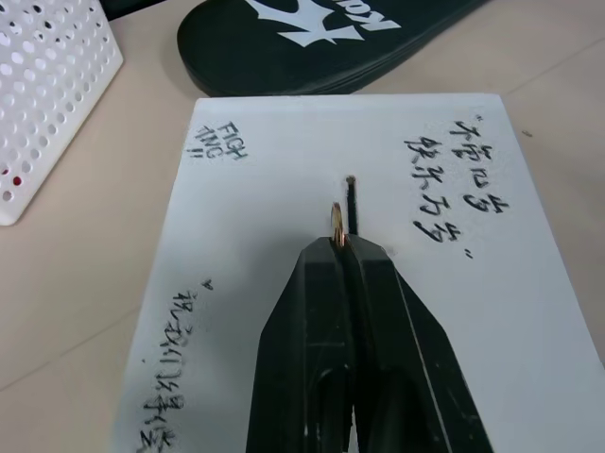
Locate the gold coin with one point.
335,220
